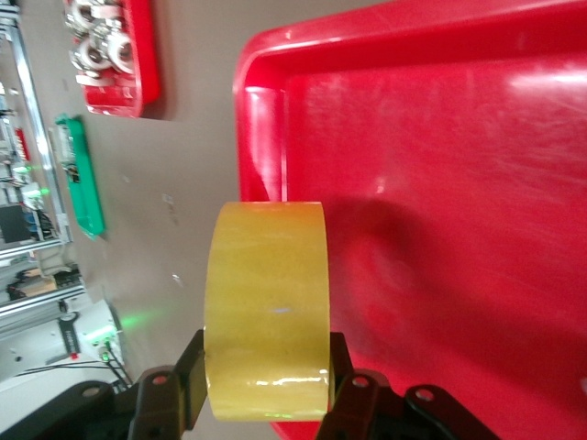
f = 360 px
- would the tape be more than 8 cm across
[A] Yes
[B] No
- B
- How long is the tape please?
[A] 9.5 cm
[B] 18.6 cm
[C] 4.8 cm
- A
